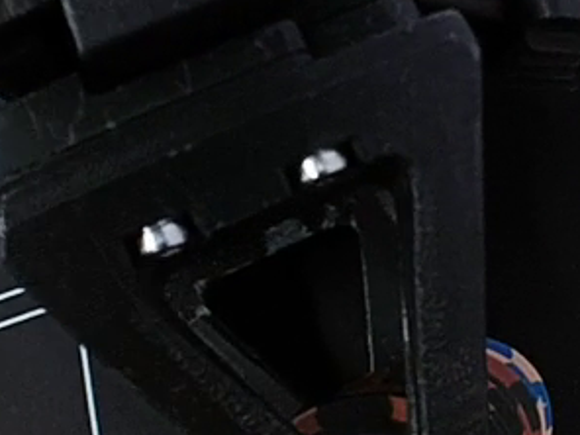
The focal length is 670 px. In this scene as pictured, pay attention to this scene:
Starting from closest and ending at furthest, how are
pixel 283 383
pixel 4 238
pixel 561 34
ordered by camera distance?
pixel 4 238
pixel 561 34
pixel 283 383

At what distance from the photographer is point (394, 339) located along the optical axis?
0.115 meters

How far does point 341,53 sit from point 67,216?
0.123ft

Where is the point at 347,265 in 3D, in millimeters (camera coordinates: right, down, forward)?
(13, 11, 155)

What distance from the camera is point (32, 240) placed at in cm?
7.4

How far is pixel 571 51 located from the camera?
0.118 metres

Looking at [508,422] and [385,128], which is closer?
[385,128]

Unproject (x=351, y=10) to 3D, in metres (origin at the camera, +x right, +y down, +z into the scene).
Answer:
(0.007, -0.026, 0.082)

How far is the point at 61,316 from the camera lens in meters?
0.078

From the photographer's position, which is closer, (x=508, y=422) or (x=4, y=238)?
(x=4, y=238)

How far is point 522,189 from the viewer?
0.500 feet

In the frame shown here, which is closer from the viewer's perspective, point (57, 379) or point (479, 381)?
point (479, 381)

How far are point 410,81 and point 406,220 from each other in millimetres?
18

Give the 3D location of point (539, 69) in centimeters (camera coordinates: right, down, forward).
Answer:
(5.0, -3.0, 12.7)

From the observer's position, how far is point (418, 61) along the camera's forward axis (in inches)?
3.10

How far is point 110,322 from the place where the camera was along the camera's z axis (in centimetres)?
7.9

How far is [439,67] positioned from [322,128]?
0.054ft

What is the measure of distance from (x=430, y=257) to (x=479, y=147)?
0.016 m

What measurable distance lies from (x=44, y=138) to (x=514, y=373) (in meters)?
0.101

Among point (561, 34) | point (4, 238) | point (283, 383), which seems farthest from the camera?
point (283, 383)

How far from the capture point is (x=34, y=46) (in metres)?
0.075

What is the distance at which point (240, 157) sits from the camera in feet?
0.255
